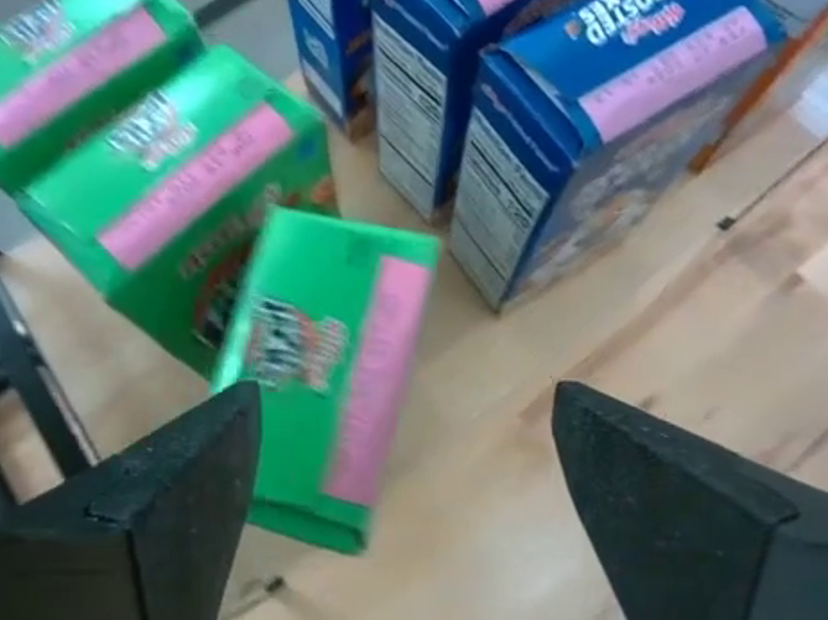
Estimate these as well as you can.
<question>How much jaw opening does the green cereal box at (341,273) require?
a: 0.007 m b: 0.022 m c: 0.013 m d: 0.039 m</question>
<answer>d: 0.039 m</answer>
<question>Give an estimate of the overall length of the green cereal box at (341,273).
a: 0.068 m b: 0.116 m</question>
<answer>a: 0.068 m</answer>
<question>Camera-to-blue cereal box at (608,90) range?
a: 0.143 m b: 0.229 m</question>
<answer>a: 0.143 m</answer>
